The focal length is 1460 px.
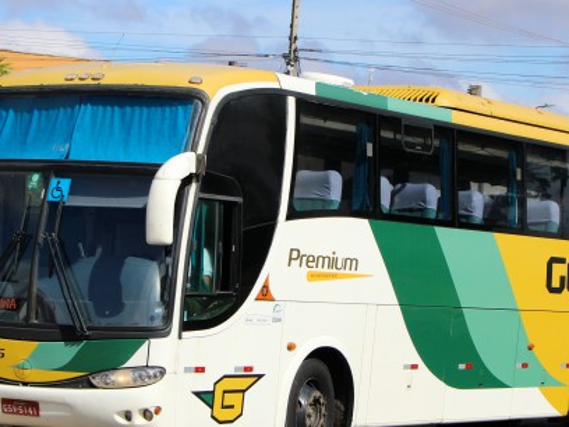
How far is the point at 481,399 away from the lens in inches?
635

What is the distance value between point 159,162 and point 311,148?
194cm

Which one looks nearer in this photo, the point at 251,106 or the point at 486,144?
the point at 251,106

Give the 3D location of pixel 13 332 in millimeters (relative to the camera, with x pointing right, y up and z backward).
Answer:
(-2232, -982, -12085)

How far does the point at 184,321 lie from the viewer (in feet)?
39.4

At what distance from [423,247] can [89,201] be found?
4252mm

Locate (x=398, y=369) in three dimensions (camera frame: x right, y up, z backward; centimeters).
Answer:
(115, -157, -1478)

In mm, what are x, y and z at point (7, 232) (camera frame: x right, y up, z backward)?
(-2325, -158, -12345)

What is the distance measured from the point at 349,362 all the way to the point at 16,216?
359 centimetres

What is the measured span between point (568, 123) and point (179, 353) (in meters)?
8.35

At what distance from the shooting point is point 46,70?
1331cm

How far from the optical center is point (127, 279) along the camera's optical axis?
39.1 ft

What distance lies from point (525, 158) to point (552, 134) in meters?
0.93

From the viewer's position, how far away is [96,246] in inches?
473

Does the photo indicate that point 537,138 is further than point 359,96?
Yes

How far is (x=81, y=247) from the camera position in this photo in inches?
474

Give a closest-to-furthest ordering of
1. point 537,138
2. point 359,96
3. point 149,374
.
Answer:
point 149,374, point 359,96, point 537,138

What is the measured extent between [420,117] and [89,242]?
459cm

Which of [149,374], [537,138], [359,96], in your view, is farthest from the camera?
[537,138]

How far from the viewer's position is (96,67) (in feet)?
42.9

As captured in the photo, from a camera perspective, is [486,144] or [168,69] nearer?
[168,69]

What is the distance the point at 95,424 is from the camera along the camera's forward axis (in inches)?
464

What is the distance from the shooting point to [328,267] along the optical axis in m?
13.7
